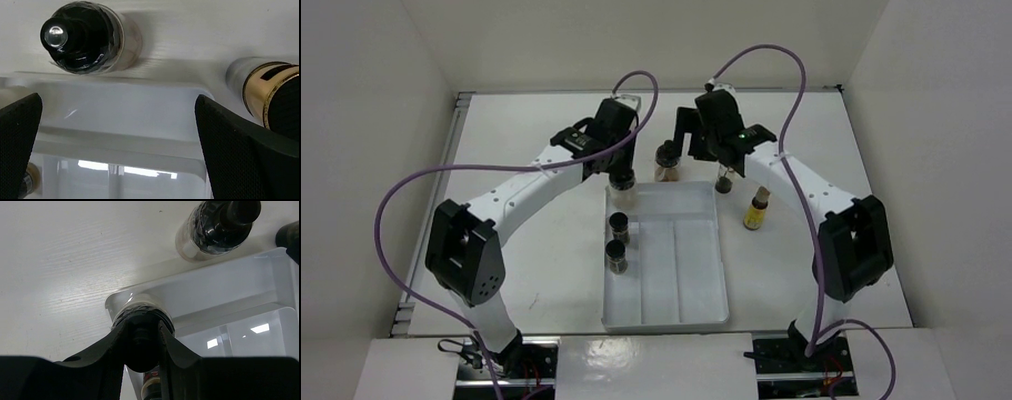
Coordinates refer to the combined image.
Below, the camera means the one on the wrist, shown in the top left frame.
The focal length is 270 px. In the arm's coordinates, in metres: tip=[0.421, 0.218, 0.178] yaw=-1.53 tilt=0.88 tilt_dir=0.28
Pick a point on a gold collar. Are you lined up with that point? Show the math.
Gold collar: pixel (254, 85)
Where the gripper would land if it went straight down: (162, 79)
Error right in the picture ≈ 0.073 m
Error up in the picture ≈ 0.008 m, ignoring height (the point only appears below the landing spot because of the viewpoint)
Picture right, in the arm's axes = (cos(yaw), sin(yaw)) = (cos(-1.53), sin(-1.53)) = (0.041, -0.999)
Picture up, in the arm's axes = (-sin(yaw), cos(yaw)) = (0.999, 0.041)
Move = error right × picture right + error up × picture up = 0.073 × (0.041, -0.999) + 0.008 × (0.999, 0.041) = (0.011, -0.073) m
New position = tip + move = (0.421, 0.218) + (0.011, -0.073) = (0.432, 0.145) m
Distance to move = √(0.011² + (-0.073)²) = 0.074 m
Lined up (within 0.02 m)? 0.074 ≥ 0.02, so no
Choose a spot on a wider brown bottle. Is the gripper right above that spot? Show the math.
Wider brown bottle: pixel (82, 37)
Where the gripper would land if it went straight down: (162, 79)
Error right in the picture ≈ -0.037 m
Error up in the picture ≈ 0.038 m
Picture right, in the arm's axes = (cos(yaw), sin(yaw)) = (cos(-1.53), sin(-1.53)) = (0.041, -0.999)
Picture up, in the arm's axes = (-sin(yaw), cos(yaw)) = (0.999, 0.041)
Move = error right × picture right + error up × picture up = -0.037 × (0.041, -0.999) + 0.038 × (0.999, 0.041) = (0.036, 0.039) m
New position = tip + move = (0.421, 0.218) + (0.036, 0.039) = (0.457, 0.257) m
Distance to move = √(0.036² + 0.039²) = 0.053 m
Lined up (within 0.02 m)? 0.053 ≥ 0.02, so no
